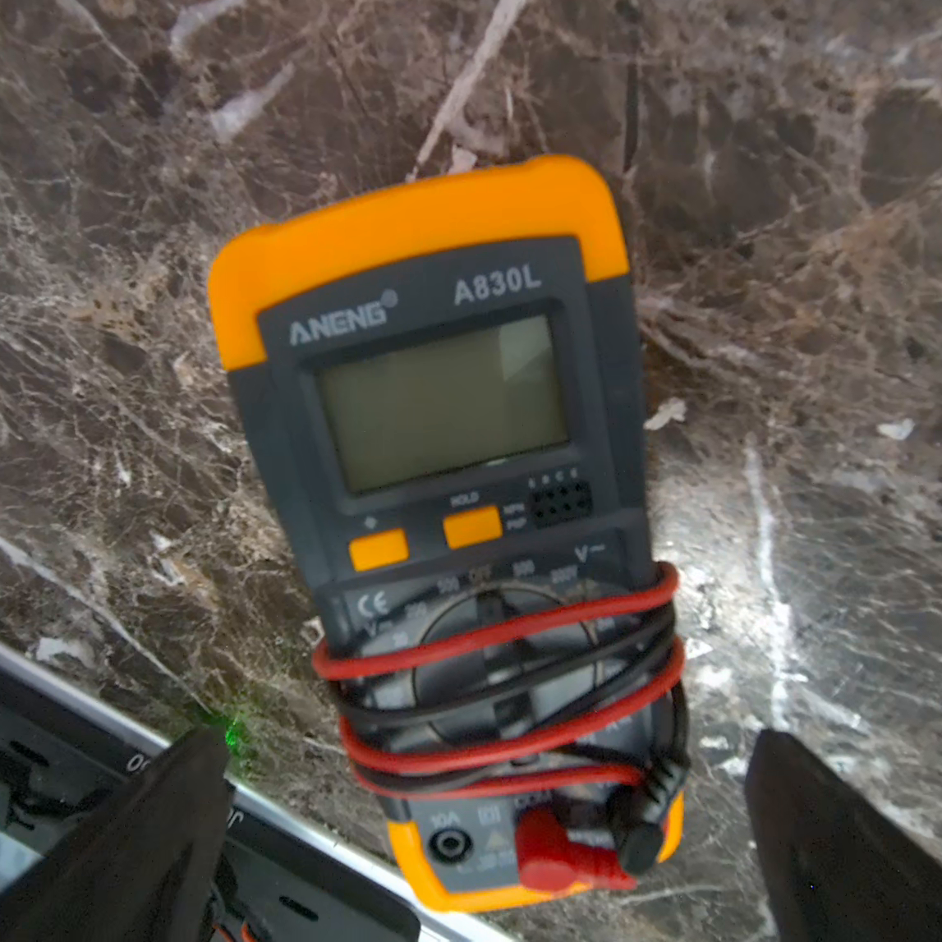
<question>Do you know how far the fingertips are from the multimeter at [428, 323]?</question>
<answer>around 7.0 cm</answer>
